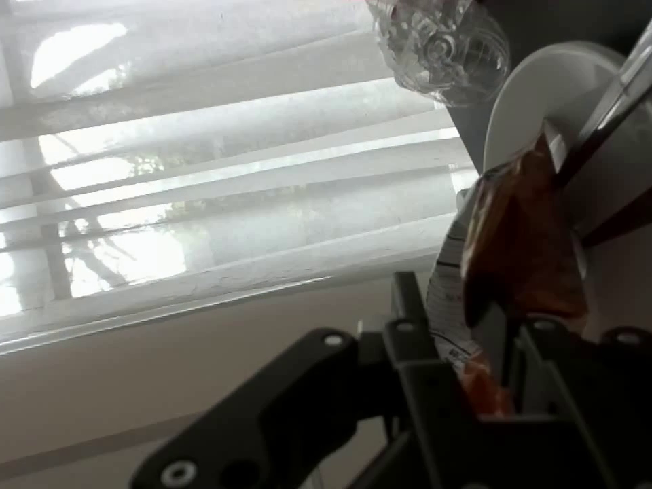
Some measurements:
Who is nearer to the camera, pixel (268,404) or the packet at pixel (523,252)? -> pixel (268,404)
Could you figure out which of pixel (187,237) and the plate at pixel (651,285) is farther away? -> pixel (187,237)
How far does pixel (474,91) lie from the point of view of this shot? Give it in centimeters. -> 27.2
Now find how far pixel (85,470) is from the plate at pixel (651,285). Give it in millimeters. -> 837
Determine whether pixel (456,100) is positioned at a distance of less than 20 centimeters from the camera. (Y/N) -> N.
